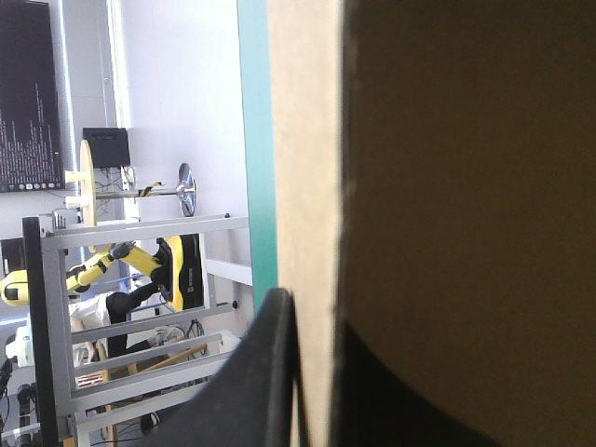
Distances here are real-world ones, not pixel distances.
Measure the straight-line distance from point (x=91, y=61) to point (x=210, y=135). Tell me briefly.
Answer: Close to 180 centimetres.
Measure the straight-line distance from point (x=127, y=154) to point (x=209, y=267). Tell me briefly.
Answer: Close to 176 centimetres.
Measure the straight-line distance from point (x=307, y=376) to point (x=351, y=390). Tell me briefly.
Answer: Close to 2 centimetres.
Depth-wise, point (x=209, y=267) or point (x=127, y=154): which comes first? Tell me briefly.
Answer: Point (x=209, y=267) is nearer.
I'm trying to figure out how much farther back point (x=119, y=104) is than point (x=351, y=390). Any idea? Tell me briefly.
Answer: Close to 372 centimetres.
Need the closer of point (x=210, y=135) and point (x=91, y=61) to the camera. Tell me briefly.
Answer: Pretty sure it's point (x=210, y=135).
